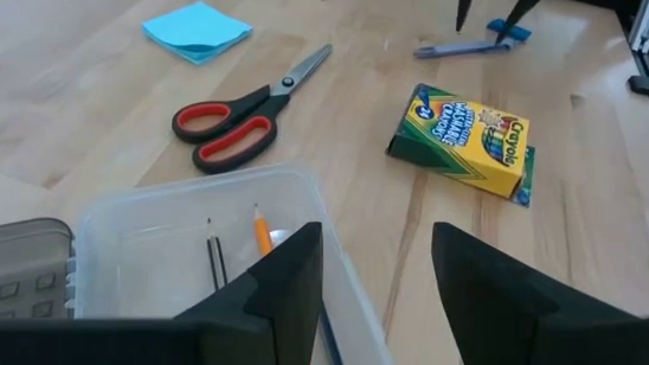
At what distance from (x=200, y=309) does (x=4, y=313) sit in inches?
8.34

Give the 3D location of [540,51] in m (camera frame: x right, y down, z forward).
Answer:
(0.256, -0.155, 0.434)

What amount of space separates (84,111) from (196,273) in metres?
0.176

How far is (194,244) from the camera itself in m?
0.245

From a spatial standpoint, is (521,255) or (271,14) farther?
(271,14)

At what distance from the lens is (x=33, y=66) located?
0.337m

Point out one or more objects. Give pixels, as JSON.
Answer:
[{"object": "clear plastic case", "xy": [200, 242]}]

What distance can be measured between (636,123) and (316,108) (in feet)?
1.060

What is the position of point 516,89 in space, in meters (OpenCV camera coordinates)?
(0.199, -0.096, 0.382)

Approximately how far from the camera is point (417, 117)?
0.991 feet

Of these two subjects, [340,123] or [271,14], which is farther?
[271,14]

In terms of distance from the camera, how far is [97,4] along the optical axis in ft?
1.333

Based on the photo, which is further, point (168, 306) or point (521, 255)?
point (521, 255)

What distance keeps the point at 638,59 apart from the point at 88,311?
0.607 meters

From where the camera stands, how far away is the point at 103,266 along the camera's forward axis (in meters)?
0.222

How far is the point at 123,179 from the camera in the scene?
0.274 m

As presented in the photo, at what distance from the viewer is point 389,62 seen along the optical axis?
0.391 metres

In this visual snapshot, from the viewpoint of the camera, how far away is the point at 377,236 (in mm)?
261
